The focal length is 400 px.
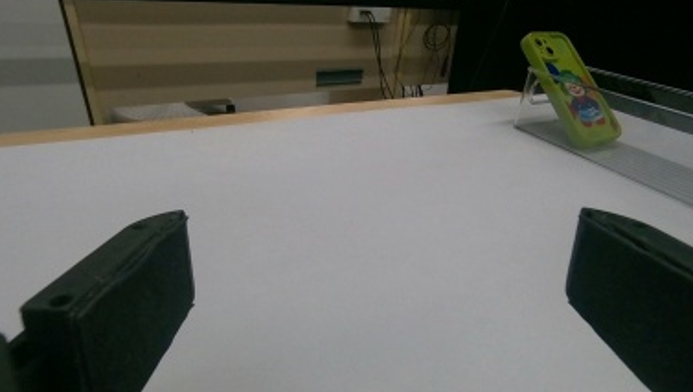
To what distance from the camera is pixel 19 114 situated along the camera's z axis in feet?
3.854

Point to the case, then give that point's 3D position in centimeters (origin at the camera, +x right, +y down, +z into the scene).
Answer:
(570, 91), at (24.4, -11.4, 43.8)

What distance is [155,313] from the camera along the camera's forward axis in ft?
0.247

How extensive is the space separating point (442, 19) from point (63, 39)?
1.403 meters

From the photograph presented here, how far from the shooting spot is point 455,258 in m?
0.263

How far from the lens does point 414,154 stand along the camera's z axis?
410 millimetres

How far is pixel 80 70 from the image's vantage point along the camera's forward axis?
120.9 centimetres

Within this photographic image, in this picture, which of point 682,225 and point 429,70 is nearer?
point 682,225

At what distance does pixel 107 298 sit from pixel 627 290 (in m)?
0.094

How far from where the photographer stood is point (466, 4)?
4.758ft

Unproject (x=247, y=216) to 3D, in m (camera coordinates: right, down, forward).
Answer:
(-0.072, 0.015, 0.288)

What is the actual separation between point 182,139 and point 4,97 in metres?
1.135

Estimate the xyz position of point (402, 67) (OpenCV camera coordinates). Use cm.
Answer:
(24.1, -56.4, 176.1)

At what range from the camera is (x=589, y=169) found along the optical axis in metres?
0.412

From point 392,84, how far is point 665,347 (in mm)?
1798

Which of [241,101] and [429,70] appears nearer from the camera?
[241,101]

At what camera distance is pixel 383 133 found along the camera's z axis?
0.456m

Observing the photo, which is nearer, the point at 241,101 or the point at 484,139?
the point at 484,139
